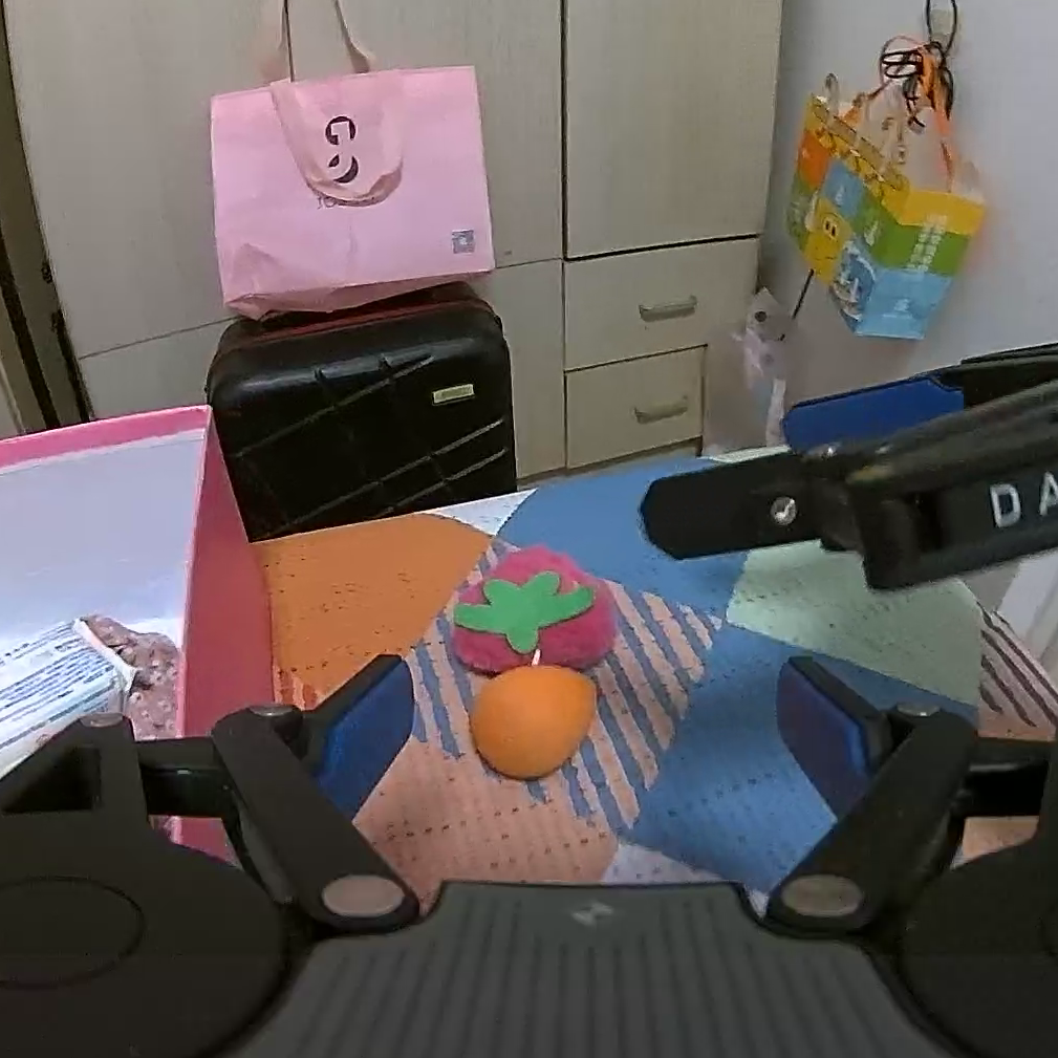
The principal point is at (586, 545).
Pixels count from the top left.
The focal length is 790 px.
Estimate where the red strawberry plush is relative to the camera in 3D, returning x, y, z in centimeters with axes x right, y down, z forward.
(-2.1, 4.8, 30.6)
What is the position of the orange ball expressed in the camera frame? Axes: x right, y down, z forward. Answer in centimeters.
(-1.9, 8.2, 27.0)
